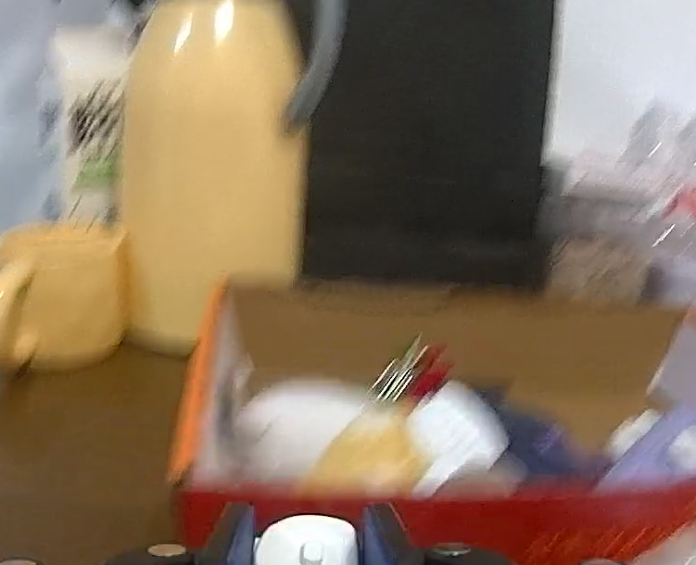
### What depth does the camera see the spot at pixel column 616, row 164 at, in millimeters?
I'd estimate 735 mm.

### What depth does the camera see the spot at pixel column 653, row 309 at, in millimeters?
I'd estimate 453 mm.

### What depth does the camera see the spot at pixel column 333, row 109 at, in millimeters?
I'd estimate 603 mm.

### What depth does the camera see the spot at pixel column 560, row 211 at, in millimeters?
I'd estimate 617 mm.

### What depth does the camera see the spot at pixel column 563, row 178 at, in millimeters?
I'd estimate 580 mm.

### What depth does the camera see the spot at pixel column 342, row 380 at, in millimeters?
I'd estimate 443 mm.

